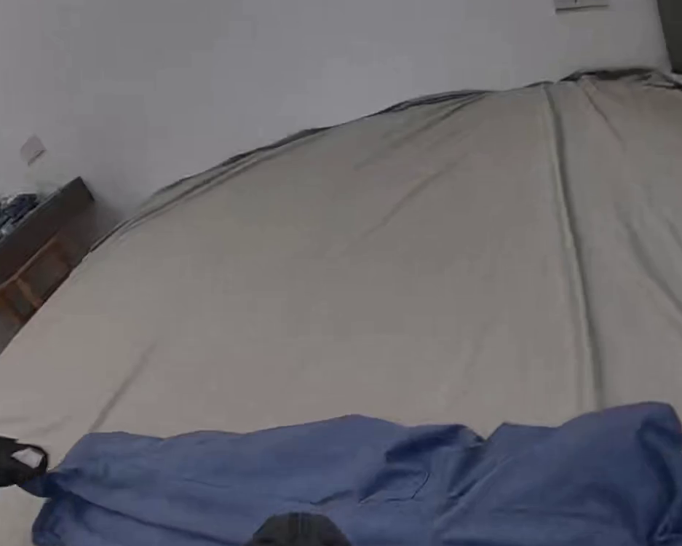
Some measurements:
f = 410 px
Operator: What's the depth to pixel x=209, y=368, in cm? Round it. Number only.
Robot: 50
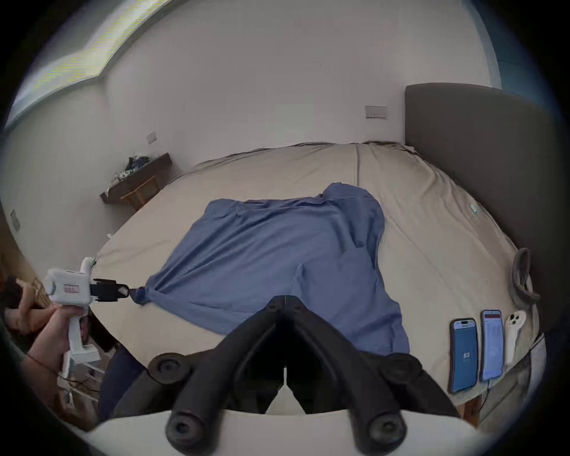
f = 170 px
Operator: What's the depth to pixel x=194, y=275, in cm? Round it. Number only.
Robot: 39
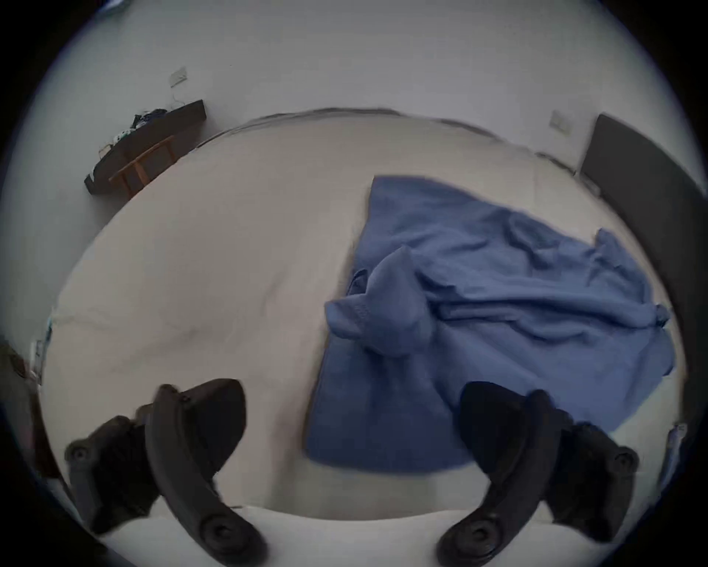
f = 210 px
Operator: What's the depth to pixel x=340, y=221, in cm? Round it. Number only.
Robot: 19
